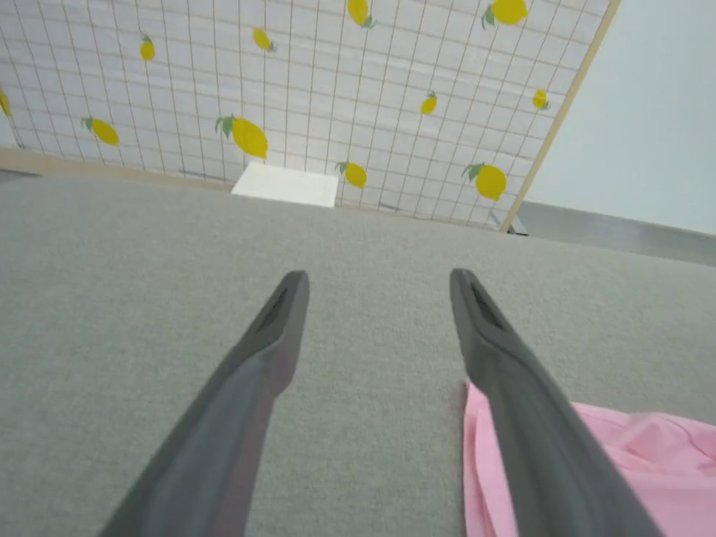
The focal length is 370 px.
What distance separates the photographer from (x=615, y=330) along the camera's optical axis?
1.039 feet

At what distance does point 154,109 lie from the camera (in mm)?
784

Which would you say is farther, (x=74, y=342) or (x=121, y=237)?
(x=121, y=237)

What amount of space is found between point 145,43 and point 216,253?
2.145ft

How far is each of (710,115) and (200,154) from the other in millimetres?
1357

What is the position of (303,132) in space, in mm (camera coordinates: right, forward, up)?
(-125, 810, 308)

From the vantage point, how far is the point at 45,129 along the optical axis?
0.817m

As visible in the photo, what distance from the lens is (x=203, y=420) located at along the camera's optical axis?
0.062 m

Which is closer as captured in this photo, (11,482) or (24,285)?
(11,482)

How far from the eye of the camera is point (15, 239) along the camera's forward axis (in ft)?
0.957

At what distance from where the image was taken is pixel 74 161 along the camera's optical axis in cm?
87.2

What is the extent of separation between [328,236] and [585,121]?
0.958 m

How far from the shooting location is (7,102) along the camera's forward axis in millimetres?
775

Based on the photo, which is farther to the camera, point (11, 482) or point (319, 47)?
point (319, 47)

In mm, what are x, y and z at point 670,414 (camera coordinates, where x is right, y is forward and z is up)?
(229, 258, -107)

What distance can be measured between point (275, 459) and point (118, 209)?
0.278m

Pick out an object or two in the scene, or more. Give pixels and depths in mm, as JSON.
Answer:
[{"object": "lemon-patterned grid panel", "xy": [262, 98], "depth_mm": 762}, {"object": "garment", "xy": [635, 462], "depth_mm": 214}]

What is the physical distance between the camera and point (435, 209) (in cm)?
93.3
